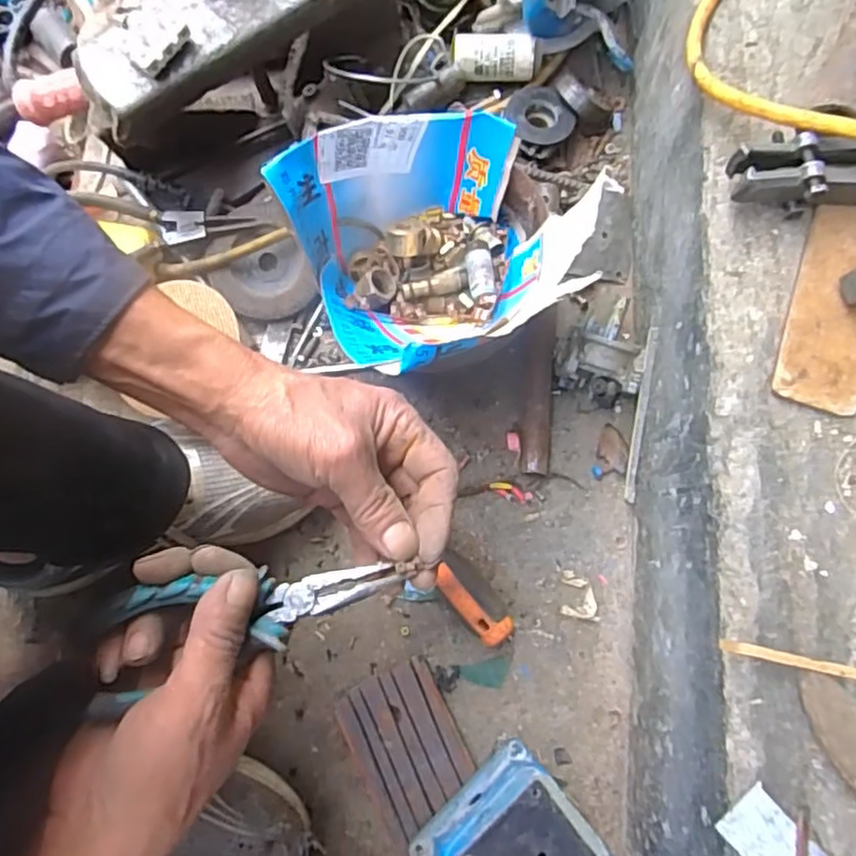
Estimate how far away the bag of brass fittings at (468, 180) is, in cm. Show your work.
Opposite edges: (327, 318), (621, 186)
Real span ~ 23.9 cm
Span in the image = sqrt((621 - 327)**2 + (318 - 186)**2) = 322 px
Focal length ~ 660 px
Distance from the camera = focal length * real span / span in the image = 660 * 23.9 / 322 = 49.0 cm
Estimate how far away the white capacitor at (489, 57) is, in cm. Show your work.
Opposite edges: (452, 57), (535, 57)
Real span ~ 7.0 cm
Span in the image = 535 - 452 = 83 px
Distance from the camera = focal length * real span / span in the image = 660 * 7.0 / 83 = 55.7 cm
